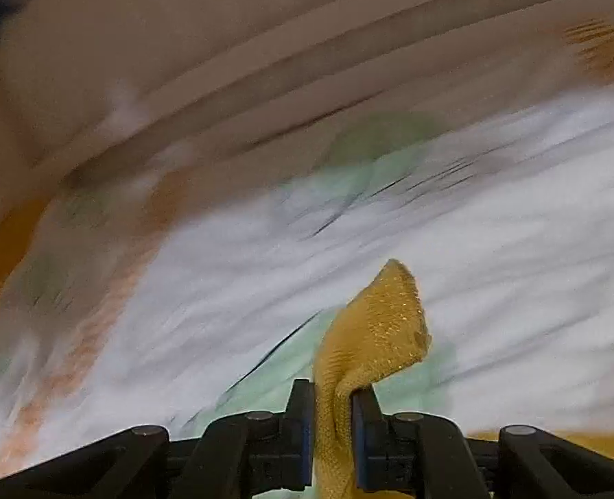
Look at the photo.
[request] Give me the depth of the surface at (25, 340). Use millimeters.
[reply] Approximately 721 mm
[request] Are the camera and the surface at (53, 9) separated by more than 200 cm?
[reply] No
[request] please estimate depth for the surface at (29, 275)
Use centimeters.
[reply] Approximately 86.8 cm
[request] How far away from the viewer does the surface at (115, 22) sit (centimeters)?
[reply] Approximately 102.1 cm
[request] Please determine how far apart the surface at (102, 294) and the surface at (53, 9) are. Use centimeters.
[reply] Approximately 74.3 cm
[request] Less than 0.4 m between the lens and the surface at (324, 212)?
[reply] No
